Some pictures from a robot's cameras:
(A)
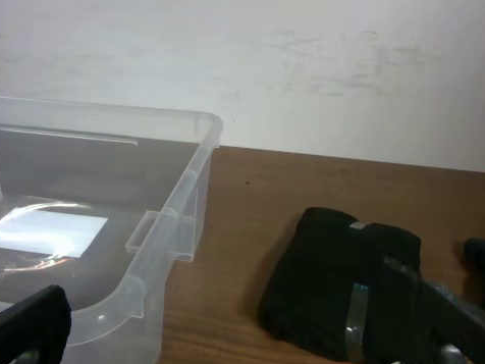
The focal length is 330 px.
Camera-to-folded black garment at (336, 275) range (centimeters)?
27.8

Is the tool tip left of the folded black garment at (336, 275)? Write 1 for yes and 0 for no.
1

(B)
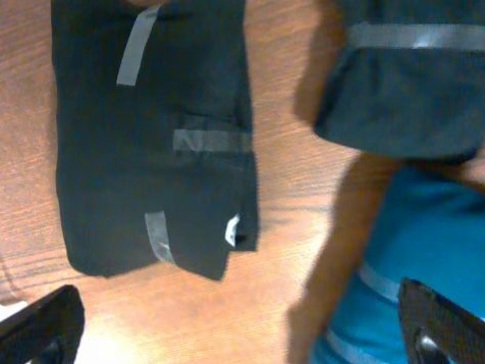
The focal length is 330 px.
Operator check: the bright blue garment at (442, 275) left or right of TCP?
right

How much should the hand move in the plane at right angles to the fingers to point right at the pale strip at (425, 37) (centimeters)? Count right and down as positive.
+11.7, -6.9

